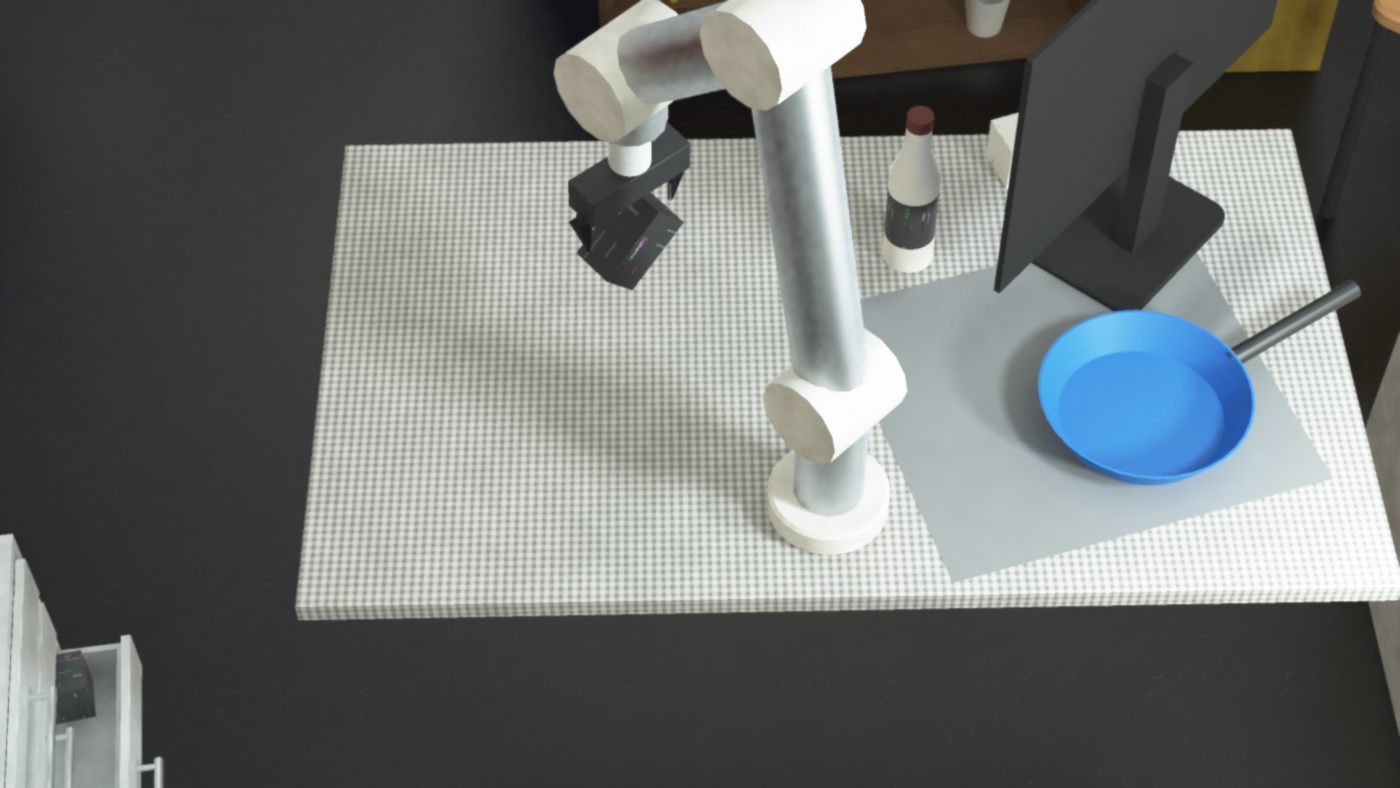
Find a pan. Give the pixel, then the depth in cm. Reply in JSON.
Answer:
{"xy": [1159, 390], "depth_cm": 263.5}

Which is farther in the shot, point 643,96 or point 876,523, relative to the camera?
point 876,523

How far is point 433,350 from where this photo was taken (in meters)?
2.685

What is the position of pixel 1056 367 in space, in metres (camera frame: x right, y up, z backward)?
(0.404, 0.030, -2.627)

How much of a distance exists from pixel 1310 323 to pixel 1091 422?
27.8cm

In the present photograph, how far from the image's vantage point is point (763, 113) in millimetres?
2103

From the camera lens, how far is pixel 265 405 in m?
3.646

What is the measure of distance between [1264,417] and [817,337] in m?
0.624

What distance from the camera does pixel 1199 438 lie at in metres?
2.592

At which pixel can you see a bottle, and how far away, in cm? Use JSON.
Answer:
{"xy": [912, 197], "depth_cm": 265.3}

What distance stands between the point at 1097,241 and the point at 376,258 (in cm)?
86.2

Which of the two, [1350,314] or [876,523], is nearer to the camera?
[876,523]

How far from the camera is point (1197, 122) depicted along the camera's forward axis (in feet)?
13.191

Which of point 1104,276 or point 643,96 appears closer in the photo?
point 643,96

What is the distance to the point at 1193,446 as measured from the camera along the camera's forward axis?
258.5cm

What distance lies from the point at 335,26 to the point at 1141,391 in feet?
6.719

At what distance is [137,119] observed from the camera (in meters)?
4.043

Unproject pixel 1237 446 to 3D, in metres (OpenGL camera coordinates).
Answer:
(0.588, -0.057, -2.533)

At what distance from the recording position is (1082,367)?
8.715 ft
